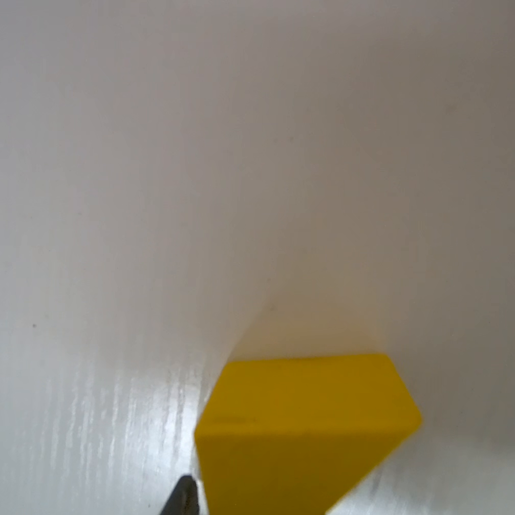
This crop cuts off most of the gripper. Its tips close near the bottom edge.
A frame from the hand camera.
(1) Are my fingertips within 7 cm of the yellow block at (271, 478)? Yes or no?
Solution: Yes
